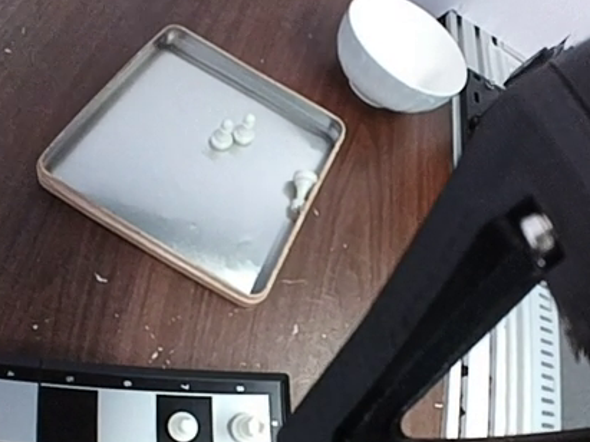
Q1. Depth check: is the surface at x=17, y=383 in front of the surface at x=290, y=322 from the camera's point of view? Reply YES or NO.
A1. YES

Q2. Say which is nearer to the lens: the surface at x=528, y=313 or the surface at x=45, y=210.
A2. the surface at x=45, y=210

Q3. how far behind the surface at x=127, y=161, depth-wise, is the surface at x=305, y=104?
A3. ~6.2 centimeters

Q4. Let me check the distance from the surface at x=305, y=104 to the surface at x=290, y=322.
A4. ~17.0 centimeters

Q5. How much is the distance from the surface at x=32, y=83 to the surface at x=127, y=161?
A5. ~9.9 centimeters

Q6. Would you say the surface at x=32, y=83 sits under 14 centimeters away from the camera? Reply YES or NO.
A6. NO

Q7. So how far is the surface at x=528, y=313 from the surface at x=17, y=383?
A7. ~39.1 centimeters

